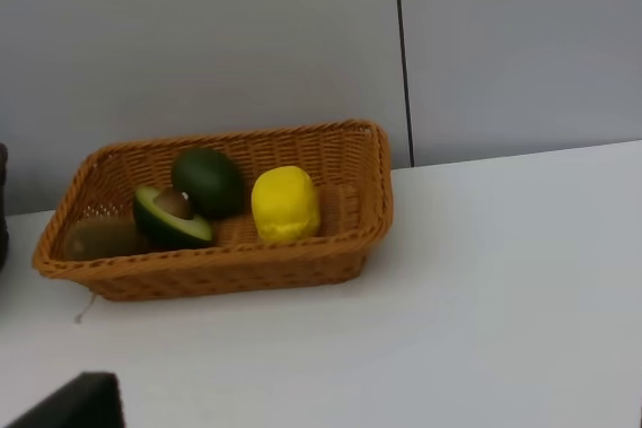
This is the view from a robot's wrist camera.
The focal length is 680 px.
Could you tell me how long the tan basket is in the real world?
[1] 18.4 inches [2] 11.8 inches
Answer: 2
Guess how far the tan basket is from the lens.
[1] 9.9 inches [2] 21.6 inches
Answer: 2
